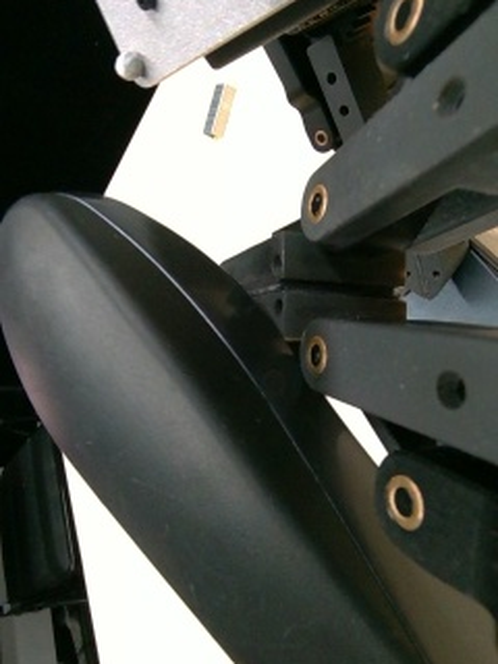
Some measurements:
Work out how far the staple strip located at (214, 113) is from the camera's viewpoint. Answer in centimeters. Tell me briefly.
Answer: That's 31.3 cm.
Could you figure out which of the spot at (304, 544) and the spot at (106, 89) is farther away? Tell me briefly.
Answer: The spot at (106, 89) is the more distant one.
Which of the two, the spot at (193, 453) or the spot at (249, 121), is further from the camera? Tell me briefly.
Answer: The spot at (249, 121) is further.
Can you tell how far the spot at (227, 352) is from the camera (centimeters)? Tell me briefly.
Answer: Depth: 7.8 cm.
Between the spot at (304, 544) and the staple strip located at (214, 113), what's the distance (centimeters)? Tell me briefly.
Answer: Best guess: 30.8 cm.
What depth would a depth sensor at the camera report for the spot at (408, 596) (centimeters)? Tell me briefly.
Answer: Its depth is about 7.2 cm.
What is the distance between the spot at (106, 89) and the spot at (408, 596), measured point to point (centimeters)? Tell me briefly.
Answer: 108.5 cm
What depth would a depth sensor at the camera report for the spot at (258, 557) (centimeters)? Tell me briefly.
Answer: 7.3 cm or so.
